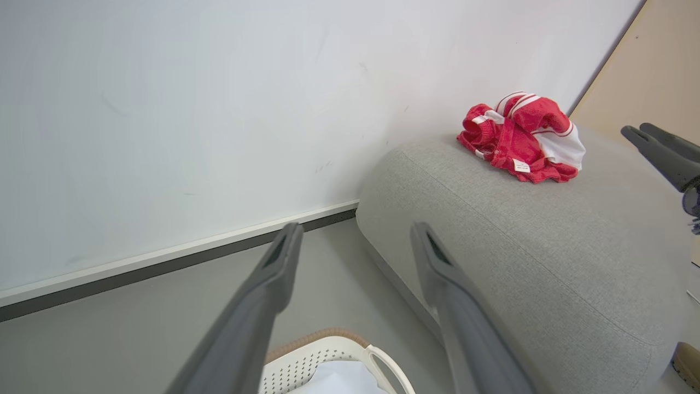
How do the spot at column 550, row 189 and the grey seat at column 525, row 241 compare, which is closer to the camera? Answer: That's the grey seat at column 525, row 241.
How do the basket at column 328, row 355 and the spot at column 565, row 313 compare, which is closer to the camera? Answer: That's the spot at column 565, row 313.
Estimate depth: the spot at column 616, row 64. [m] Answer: About 1.178 m from the camera.
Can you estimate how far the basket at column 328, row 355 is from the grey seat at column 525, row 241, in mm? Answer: roughly 355 mm
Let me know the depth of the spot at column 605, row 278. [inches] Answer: Maybe 13.7 in.
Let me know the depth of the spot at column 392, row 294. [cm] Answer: Roughly 65.9 cm.
